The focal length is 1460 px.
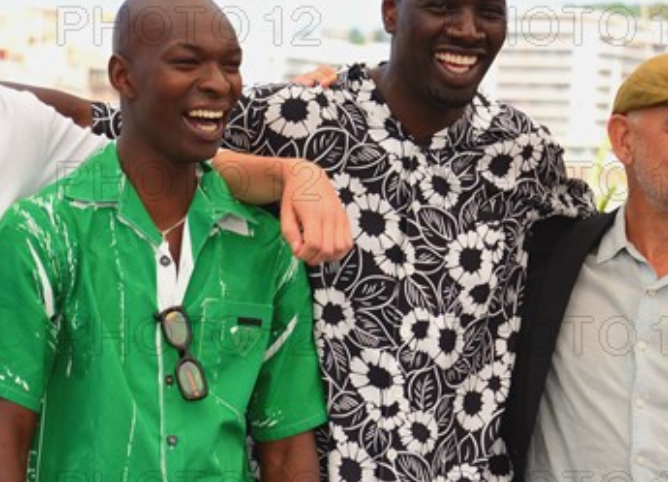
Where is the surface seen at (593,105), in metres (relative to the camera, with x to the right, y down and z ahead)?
(1.41, -0.74, 8.06)

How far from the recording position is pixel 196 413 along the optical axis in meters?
2.43

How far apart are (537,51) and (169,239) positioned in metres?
7.56

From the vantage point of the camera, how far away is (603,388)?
2.98 meters

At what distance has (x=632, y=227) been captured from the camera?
3.06 m

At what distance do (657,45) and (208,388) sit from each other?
820 centimetres

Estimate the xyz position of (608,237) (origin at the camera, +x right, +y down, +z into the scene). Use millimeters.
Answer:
(571, -8, 3078)

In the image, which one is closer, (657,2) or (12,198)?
(12,198)

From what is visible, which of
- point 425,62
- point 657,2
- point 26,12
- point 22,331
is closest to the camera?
point 22,331

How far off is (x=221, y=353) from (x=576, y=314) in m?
0.87

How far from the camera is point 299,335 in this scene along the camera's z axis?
2.62 metres

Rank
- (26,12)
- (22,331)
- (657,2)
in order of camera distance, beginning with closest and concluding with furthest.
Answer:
(22,331) → (657,2) → (26,12)

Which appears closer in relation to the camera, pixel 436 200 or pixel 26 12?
pixel 436 200

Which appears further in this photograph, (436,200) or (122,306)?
(436,200)

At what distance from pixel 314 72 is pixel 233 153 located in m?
0.37

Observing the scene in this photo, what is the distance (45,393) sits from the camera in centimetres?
246

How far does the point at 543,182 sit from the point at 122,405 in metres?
1.09

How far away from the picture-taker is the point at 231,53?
8.18ft

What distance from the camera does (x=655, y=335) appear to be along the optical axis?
2959 millimetres

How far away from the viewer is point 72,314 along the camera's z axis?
2412 mm

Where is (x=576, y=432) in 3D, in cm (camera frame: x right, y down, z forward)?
(49, 39, 297)

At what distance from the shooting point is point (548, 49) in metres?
9.31

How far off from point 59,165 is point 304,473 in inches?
29.0
